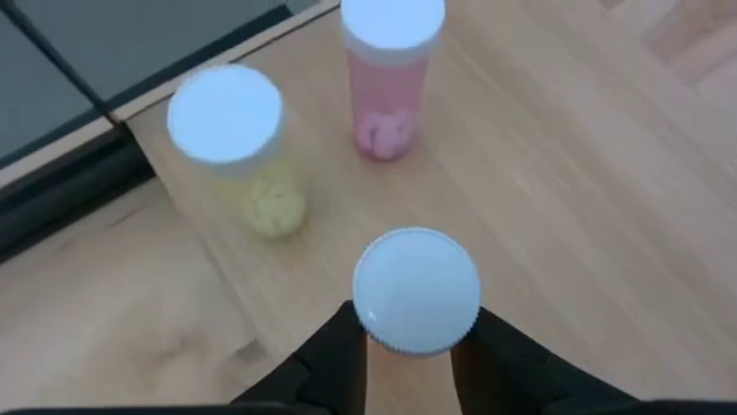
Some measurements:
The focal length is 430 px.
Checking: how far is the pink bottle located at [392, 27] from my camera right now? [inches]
About 4.2 inches

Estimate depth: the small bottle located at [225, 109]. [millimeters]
About 98 millimeters

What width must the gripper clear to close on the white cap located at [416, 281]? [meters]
About 0.025 meters

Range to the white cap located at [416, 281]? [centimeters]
About 8.6 centimeters

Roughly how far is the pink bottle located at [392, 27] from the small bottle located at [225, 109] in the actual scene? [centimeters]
About 4.5 centimeters

